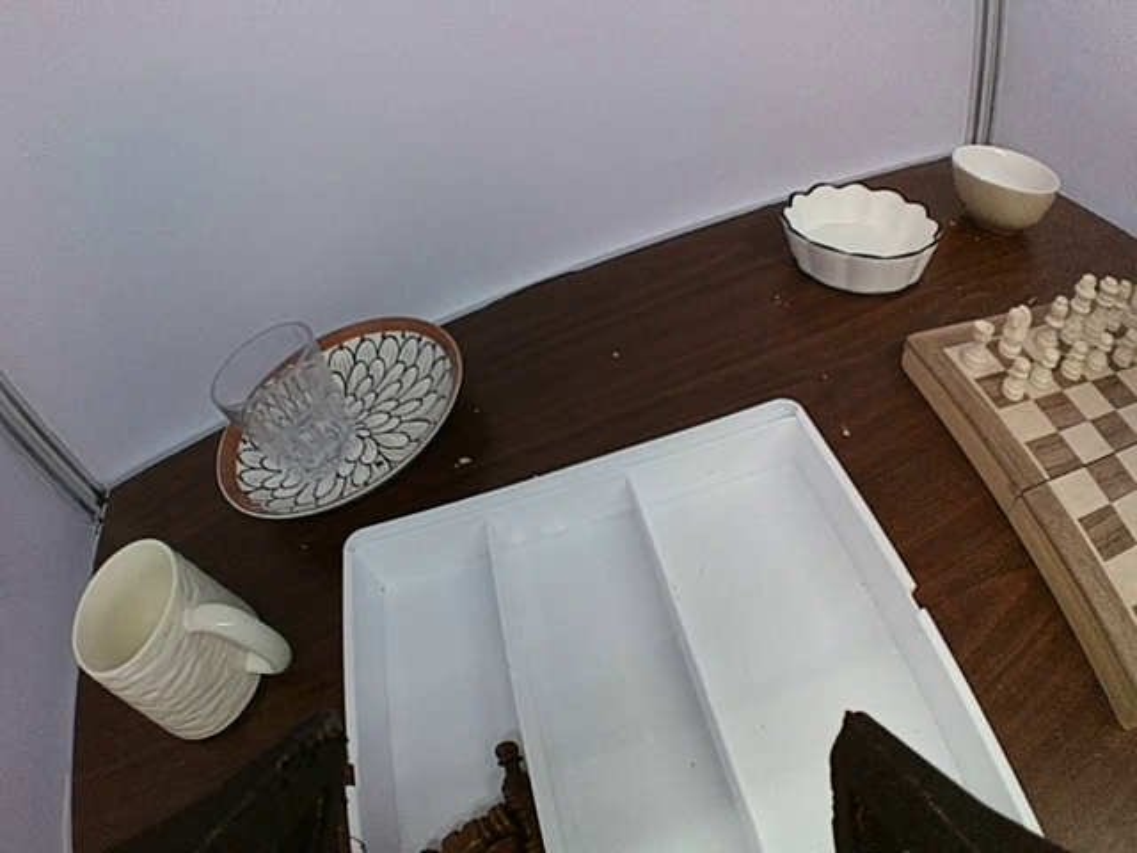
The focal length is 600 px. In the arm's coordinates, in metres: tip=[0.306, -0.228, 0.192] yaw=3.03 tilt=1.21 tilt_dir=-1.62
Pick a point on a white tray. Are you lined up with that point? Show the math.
White tray: pixel (668, 613)
Going straight down, the gripper lands at: (659, 851)
Gap right in the image ≈ 0.010 m
Gap up in the image ≈ 0.119 m
Image right, in the arm's axes = (cos(yaw), sin(yaw)) = (cos(3.03), sin(3.03)) = (-0.994, 0.111)
Image up, in the arm's axes = (-sin(yaw), cos(yaw)) = (-0.111, -0.994)
Move = gap right × image right + gap up × image up = 0.010 × (-0.994, 0.111) + 0.119 × (-0.111, -0.994) = (-0.023, -0.117) m
New position = tip + move = (0.306, -0.228) + (-0.023, -0.117) = (0.283, -0.345) m
Length of the move = √((-0.023)² + (-0.117)²) = 0.119 m
Lined up (within 0.02 m)? 0.119 ≥ 0.02, so no
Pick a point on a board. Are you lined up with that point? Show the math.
Board: pixel (1052, 454)
Going straight down, the gripper lands at: (659, 851)
Gap right in the image ≈ 0.251 m
Gap up in the image ≈ 0.168 m
Image right, in the arm's axes = (cos(yaw), sin(yaw)) = (cos(3.03), sin(3.03)) = (-0.994, 0.111)
Image up, in the arm's axes = (-sin(yaw), cos(yaw)) = (-0.111, -0.994)
Move = gap right × image right + gap up × image up = 0.251 × (-0.994, 0.111) + 0.168 × (-0.111, -0.994) = (-0.268, -0.139) m
New position = tip + move = (0.306, -0.228) + (-0.268, -0.139) = (0.038, -0.367) m
Length of the move = √((-0.268)² + (-0.139)²) = 0.302 m
Lined up (within 0.02 m)? 0.302 ≥ 0.02, so no
